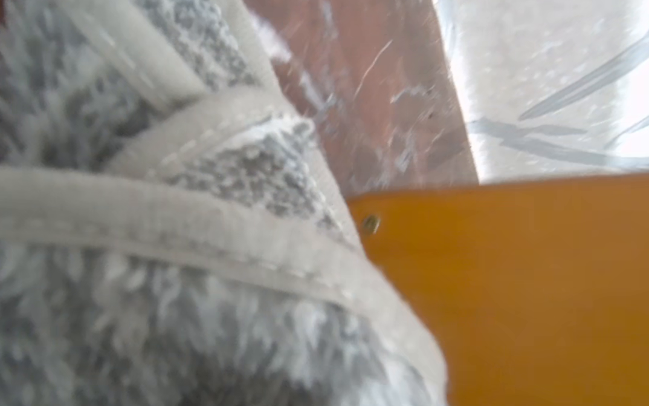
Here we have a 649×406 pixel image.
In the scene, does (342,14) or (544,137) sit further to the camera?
(544,137)

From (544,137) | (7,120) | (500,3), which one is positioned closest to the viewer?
(7,120)

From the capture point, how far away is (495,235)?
0.119m

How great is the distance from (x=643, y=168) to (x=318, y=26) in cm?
45.3

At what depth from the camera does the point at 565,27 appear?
0.346m

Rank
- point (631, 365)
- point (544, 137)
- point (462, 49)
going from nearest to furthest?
point (631, 365)
point (462, 49)
point (544, 137)

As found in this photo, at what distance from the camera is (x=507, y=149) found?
0.469 meters

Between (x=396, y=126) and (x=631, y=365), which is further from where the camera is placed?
(x=396, y=126)

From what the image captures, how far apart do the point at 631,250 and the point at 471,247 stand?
35 mm

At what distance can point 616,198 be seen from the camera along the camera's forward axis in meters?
0.111

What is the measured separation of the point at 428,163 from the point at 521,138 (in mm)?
220

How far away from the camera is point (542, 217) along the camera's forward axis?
11.6 cm

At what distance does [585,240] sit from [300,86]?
3.62 inches

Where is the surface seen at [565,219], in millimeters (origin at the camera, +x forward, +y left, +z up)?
(113, -62, -5)

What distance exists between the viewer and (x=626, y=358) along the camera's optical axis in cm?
9.6

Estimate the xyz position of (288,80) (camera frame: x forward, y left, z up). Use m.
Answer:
(0.134, 0.012, 0.036)

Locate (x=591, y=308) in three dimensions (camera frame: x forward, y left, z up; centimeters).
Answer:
(10.2, -6.3, -2.4)

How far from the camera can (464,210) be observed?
0.411ft

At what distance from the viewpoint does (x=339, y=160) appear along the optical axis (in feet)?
0.540

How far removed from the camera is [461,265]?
0.119m

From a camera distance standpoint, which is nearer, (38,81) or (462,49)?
(38,81)

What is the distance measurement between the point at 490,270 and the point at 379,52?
0.127 meters

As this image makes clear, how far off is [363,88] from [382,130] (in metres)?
0.027
